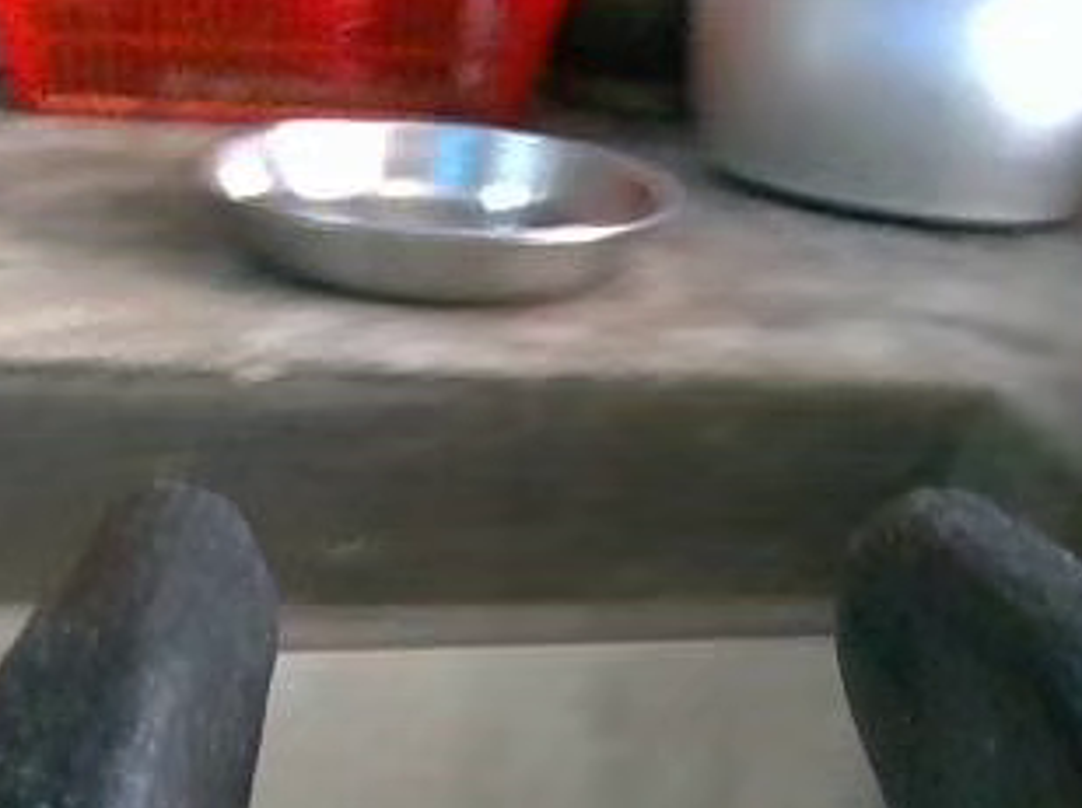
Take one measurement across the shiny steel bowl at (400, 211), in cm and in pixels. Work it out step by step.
True size ≈ 15.7 cm
Endpoints: (224, 205), (658, 220)
Size in pixels = √((658 - 224)² + (220 - 205)²) = 434 px
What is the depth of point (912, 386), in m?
0.439
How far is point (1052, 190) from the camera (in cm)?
63.9
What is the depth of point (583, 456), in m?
0.430
